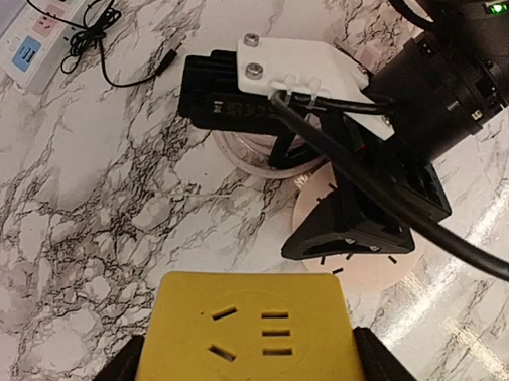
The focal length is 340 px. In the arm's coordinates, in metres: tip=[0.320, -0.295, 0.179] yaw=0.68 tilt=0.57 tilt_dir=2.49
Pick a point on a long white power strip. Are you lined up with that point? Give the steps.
Long white power strip: pixel (34, 45)
Where the gripper would land: (249, 351)
Error right in the picture: about -0.245 m
Error up in the picture: about 0.214 m
Picture right, in the arm's axes = (cos(yaw), sin(yaw)) = (cos(0.68), sin(0.68)) = (0.778, 0.629)
Picture up, in the arm's axes = (-sin(yaw), cos(yaw)) = (-0.629, 0.778)
Move = error right * picture right + error up * picture up = -0.245 * (0.778, 0.629) + 0.214 * (-0.629, 0.778) = (-0.325, 0.012) m
New position = tip + move = (0.320, -0.295) + (-0.325, 0.012) = (-0.005, -0.283) m
Length of the move = sqrt((-0.325)^2 + 0.012^2) = 0.325 m
Lined up (within 0.02 m)? 0.325 >= 0.02, so no
